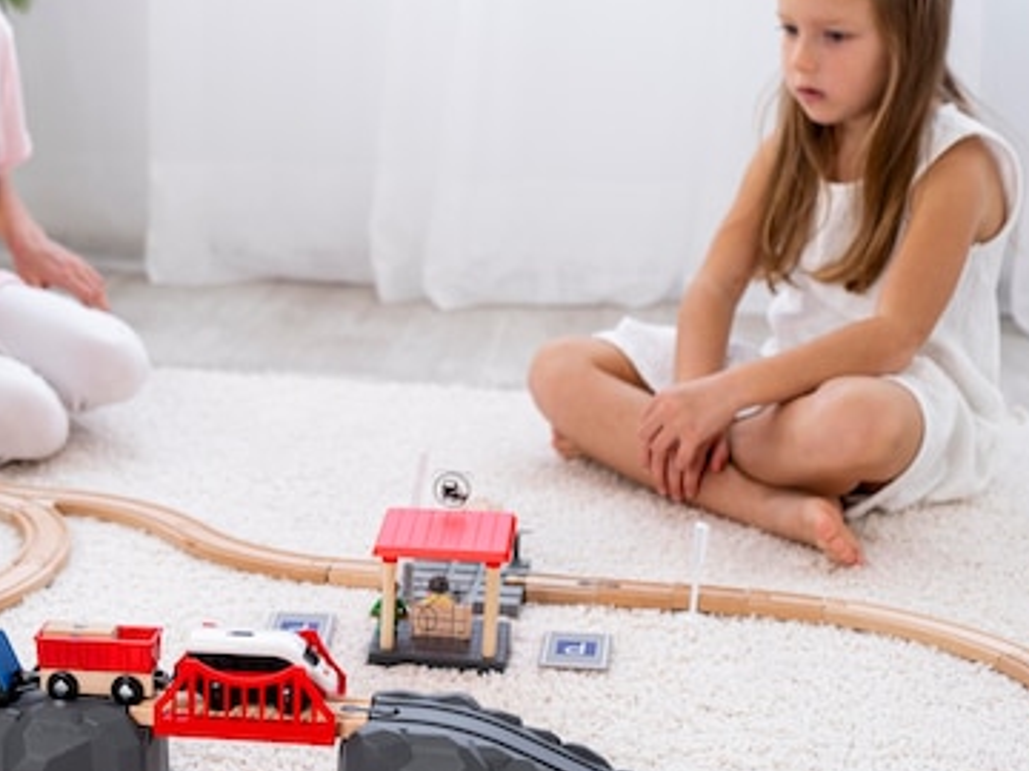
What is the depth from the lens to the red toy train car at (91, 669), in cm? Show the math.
Edges: (36, 662), (160, 665)
True size across the view: about 7.7 cm
Apparent size = sqrt((160 - 36)^2 + (665 - 662)^2) = 124 px
Focal length: about 1910 px
Distance from the camera = focal length * true size / apparent size = 1910 * 7.7 / 124 = 118.6 cm
